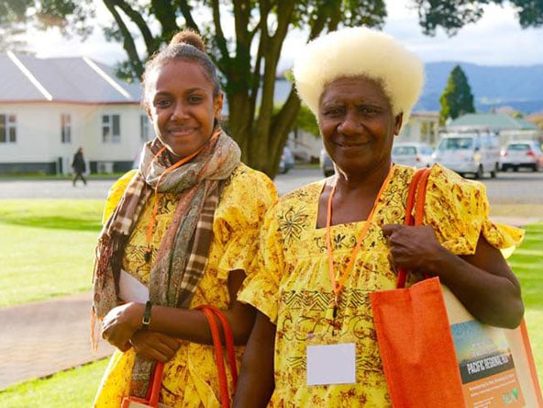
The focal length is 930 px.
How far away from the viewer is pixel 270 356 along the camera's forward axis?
2.87m

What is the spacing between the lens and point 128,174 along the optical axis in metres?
3.37

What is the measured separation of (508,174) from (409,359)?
42.4 meters

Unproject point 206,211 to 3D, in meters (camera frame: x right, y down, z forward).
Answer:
(-0.21, 0.03, 3.04)

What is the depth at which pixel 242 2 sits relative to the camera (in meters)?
17.1

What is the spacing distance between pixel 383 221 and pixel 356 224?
0.27ft

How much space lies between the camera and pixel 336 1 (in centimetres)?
1651

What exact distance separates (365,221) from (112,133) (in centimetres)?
4831

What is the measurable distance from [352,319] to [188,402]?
0.74 metres

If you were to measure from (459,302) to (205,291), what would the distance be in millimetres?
894

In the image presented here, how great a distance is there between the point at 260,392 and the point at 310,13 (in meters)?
15.6

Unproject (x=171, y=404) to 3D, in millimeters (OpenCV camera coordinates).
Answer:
(-332, 663, 3058)

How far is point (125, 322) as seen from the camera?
116 inches

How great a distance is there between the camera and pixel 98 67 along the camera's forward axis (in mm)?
53413

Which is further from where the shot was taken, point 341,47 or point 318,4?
point 318,4

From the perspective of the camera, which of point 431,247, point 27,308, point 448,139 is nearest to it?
point 431,247

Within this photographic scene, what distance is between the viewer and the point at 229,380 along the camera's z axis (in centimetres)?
304

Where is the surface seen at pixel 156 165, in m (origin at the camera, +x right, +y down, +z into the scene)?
(-0.39, -0.13, 3.14)

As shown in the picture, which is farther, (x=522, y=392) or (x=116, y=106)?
(x=116, y=106)

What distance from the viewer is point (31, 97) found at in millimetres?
47579

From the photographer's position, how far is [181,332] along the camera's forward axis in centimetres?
297

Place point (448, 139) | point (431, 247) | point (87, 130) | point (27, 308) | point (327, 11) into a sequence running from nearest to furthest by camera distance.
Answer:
point (431, 247) < point (27, 308) < point (327, 11) < point (448, 139) < point (87, 130)

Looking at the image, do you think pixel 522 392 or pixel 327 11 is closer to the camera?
pixel 522 392
